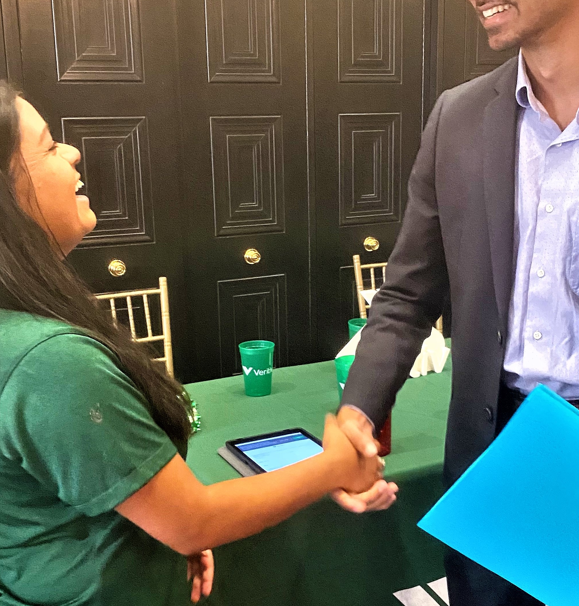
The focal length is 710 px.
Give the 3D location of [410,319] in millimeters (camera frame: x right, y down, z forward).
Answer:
(223, 30, 1320)

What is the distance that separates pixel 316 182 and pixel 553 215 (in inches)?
80.3

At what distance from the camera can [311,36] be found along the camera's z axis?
2.90 m

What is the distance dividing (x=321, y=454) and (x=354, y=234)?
216 cm

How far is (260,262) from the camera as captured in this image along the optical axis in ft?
10.0

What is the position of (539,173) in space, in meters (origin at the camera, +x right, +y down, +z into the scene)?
(0.39, -0.20, 1.12)

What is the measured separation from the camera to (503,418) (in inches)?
47.5

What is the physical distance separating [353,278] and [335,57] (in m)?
0.97

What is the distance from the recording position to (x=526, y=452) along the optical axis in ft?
3.07

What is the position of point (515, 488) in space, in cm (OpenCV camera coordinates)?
(30, 25, 97)

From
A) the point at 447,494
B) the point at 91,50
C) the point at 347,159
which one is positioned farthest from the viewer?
the point at 347,159

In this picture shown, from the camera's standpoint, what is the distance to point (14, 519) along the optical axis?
2.79 ft

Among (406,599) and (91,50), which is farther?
(91,50)

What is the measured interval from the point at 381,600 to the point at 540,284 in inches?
28.3

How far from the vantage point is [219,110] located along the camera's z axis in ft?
9.30

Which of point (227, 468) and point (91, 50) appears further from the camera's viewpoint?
point (91, 50)

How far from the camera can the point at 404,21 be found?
10.0ft

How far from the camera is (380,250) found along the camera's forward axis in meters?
3.27

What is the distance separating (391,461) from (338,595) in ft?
0.88

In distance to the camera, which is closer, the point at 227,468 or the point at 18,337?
the point at 18,337

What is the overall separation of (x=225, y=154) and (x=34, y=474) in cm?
224

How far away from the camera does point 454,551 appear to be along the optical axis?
1.26m

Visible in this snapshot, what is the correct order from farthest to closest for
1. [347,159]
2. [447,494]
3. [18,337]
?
1. [347,159]
2. [447,494]
3. [18,337]
